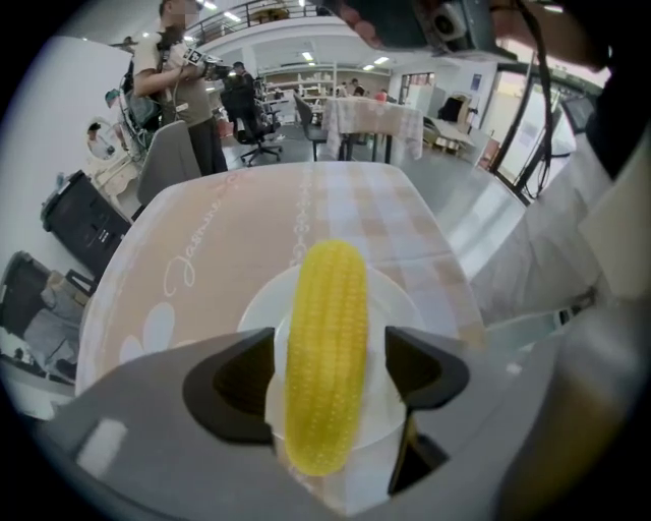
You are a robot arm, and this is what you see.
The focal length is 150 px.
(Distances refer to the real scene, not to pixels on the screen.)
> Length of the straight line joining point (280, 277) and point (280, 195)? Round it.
15 centimetres
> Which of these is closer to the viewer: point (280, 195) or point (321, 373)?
point (321, 373)
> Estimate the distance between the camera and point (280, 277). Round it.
14 centimetres
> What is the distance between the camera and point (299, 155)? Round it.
200 centimetres
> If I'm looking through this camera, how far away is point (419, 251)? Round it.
17 centimetres
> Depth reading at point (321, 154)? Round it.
197 centimetres
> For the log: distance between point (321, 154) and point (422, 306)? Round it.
237 centimetres
